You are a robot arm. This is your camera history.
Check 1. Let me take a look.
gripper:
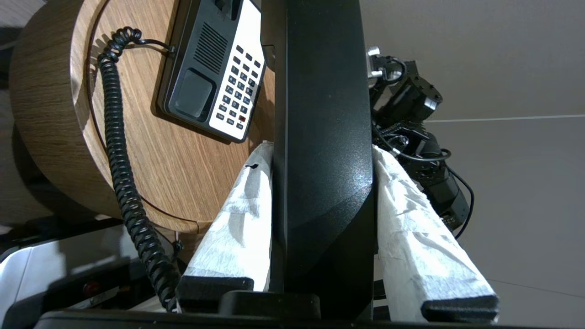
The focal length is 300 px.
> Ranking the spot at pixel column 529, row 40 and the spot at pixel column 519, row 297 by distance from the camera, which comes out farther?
the spot at pixel column 519, row 297
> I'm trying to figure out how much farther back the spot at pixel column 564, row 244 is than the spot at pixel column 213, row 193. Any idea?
12 inches
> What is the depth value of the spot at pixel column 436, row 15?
24 inches
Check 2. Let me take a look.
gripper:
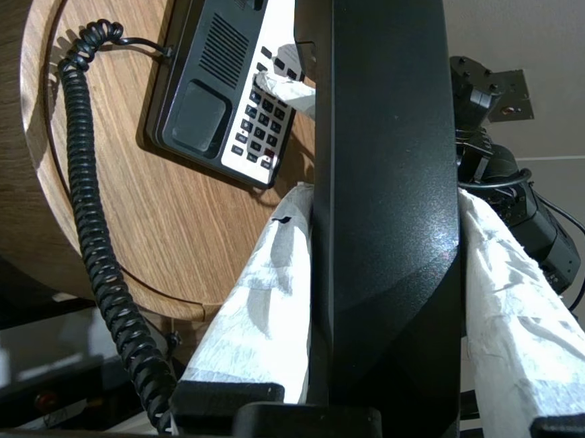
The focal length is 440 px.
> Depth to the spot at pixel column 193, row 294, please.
17 inches
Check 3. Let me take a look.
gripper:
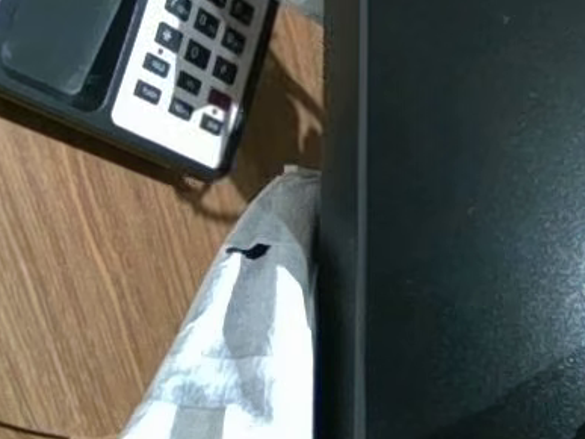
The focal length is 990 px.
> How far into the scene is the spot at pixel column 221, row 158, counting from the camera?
19 inches
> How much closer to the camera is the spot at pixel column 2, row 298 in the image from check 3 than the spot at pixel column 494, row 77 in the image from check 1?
14 inches
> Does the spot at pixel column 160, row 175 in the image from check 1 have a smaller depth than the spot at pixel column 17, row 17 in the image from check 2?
nope
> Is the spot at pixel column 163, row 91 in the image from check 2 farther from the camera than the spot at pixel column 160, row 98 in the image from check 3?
nope
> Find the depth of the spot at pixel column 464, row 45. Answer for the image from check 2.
28 inches
